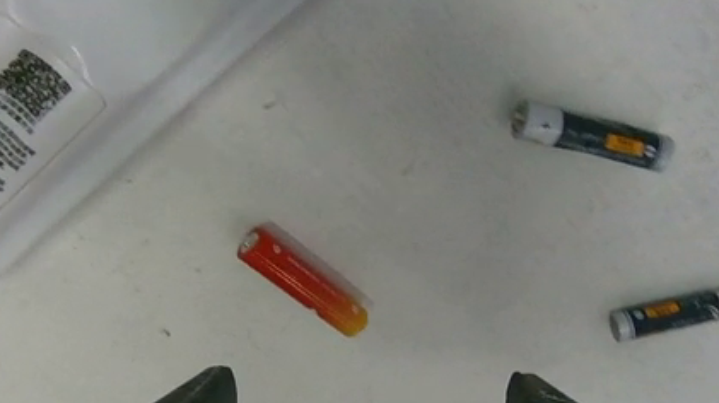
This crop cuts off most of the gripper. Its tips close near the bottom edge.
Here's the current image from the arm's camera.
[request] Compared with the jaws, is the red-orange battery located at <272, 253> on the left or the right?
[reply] left
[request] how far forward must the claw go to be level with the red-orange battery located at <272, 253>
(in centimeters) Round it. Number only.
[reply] 4
